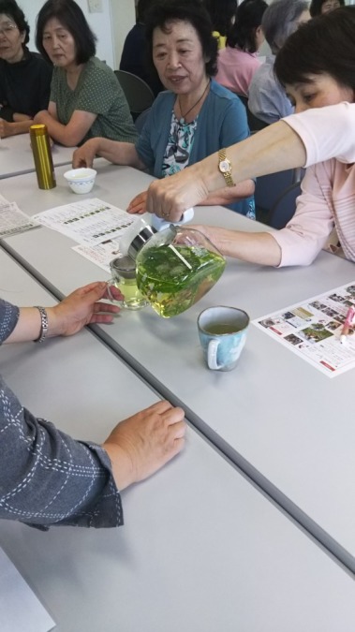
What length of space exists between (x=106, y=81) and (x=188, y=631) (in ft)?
6.71

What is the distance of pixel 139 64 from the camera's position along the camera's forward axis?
340 centimetres

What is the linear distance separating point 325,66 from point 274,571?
914 millimetres

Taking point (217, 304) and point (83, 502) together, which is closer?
point (83, 502)

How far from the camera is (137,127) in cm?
235

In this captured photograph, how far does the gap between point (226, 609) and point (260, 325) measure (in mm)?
534

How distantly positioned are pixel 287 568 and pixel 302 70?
914 millimetres

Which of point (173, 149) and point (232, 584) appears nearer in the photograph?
point (232, 584)

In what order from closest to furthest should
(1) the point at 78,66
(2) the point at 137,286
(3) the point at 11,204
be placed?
(2) the point at 137,286 < (3) the point at 11,204 < (1) the point at 78,66

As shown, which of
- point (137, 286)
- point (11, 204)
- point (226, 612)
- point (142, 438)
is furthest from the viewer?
point (11, 204)

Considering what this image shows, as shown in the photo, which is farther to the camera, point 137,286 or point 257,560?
point 137,286

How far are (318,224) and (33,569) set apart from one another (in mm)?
933

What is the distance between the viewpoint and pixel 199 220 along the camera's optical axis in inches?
56.8

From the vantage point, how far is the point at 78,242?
4.42 feet

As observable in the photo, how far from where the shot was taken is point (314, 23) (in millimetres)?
1054

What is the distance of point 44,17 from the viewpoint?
2078 millimetres

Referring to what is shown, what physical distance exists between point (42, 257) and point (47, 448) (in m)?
0.77

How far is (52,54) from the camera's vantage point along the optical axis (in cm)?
210

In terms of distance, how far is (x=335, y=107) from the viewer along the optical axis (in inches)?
37.3

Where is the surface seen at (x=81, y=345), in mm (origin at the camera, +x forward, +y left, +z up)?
(969, 179, -56)

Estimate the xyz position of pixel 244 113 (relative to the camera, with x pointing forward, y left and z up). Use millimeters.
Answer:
(1679, -214, 651)

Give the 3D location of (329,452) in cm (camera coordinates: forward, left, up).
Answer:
(70, -20, -18)

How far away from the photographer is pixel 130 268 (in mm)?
1052
